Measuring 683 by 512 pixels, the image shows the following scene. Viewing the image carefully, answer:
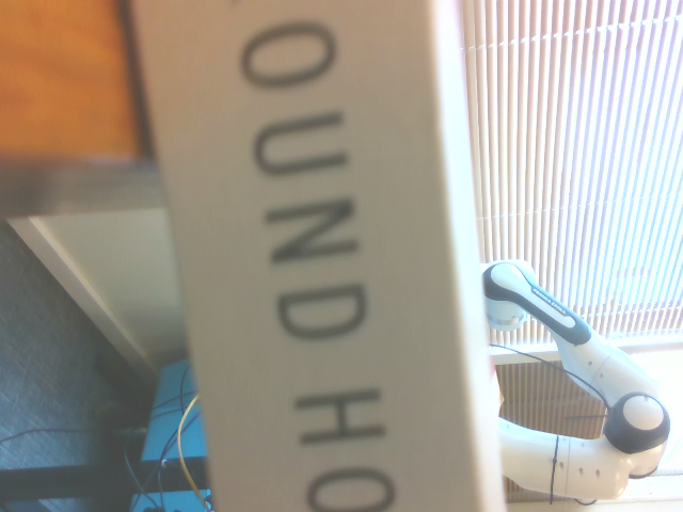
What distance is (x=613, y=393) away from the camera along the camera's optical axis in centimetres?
132.5

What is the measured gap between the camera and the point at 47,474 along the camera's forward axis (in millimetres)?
1585

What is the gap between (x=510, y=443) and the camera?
1.308 m

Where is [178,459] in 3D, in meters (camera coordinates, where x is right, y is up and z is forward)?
(-0.383, -0.491, 1.524)

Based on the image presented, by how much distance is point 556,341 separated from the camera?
1424 mm

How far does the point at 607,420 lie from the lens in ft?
4.268

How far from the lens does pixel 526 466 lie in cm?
129.0

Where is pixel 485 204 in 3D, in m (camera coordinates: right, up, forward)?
(0.339, 0.108, 1.544)

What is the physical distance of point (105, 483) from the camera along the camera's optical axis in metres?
1.559

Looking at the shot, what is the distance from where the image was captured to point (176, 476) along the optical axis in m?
1.517

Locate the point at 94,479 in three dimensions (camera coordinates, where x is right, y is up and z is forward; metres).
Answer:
(-0.594, -0.551, 1.564)

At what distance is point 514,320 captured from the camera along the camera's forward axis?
5.017 ft
